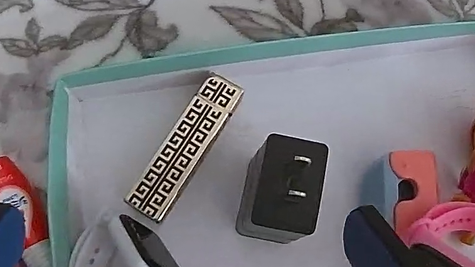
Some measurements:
If the black charger located at [282, 185] were packed so it is in the same image column as the red tube located at [7, 193], would that mean pushing it left?
=> Yes.
Camera's view: is rightward or leftward the way to push the red tube located at [7, 193] so it ends up touching the black charger located at [282, 185]?
=> Rightward.
